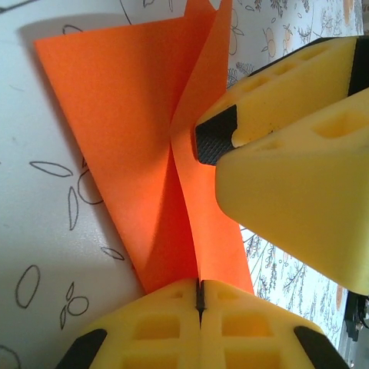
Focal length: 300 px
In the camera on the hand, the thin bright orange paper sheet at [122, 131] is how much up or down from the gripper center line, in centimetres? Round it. up 5
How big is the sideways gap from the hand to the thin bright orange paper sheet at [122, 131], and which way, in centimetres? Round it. left 2
